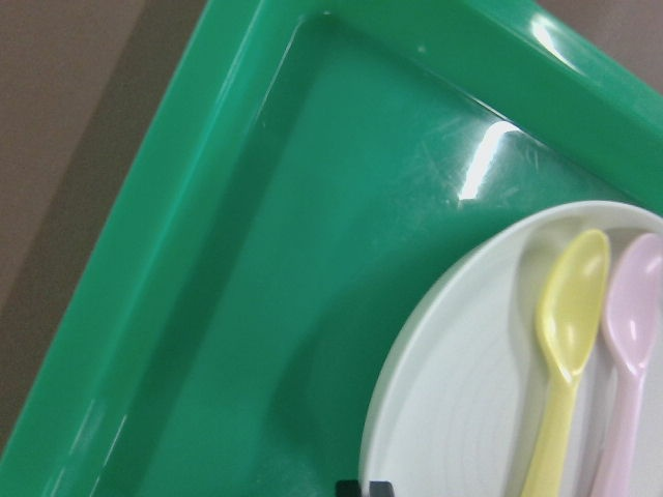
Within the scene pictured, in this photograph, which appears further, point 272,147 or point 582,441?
point 582,441

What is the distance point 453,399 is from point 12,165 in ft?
0.569

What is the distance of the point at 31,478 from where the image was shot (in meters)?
0.142

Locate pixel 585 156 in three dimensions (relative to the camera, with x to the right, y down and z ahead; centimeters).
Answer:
(11.1, -4.1, 21.1)

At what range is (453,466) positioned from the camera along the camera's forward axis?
0.589 feet

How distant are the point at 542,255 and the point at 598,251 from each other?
0.021m

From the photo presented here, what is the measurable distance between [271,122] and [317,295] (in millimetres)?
67

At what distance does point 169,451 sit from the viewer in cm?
17.2

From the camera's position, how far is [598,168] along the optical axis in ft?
0.702

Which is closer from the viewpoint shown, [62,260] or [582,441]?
[62,260]

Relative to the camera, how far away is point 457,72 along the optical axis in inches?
7.42

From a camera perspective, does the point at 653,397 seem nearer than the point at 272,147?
No

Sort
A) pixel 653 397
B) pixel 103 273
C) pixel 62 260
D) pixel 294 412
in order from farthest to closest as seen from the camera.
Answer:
pixel 653 397 > pixel 294 412 > pixel 62 260 > pixel 103 273

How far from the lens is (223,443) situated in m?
0.177

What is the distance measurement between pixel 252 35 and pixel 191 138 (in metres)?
0.043

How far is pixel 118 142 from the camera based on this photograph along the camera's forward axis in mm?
169

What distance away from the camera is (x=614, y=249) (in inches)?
7.55

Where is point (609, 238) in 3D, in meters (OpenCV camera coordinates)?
(0.110, -0.005, 0.190)

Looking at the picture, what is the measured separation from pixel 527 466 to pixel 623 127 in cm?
14.0

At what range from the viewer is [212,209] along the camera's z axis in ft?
0.570

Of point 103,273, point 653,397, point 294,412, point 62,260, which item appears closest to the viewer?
point 103,273

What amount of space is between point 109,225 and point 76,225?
0.098ft

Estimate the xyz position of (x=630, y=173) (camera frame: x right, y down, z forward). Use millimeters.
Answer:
(130, -34, 210)
